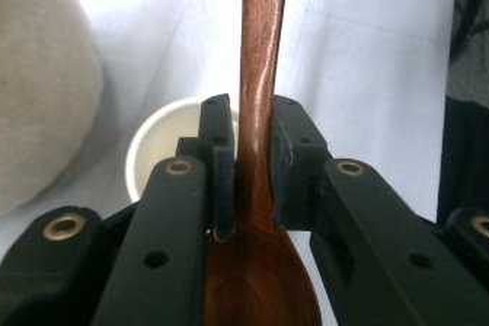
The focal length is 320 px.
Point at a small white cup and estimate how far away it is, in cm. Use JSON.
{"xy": [172, 124], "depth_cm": 14.6}
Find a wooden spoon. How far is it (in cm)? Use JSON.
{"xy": [261, 293], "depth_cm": 9.7}
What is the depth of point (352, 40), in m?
0.235
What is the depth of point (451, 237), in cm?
6.5
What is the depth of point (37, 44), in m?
0.127
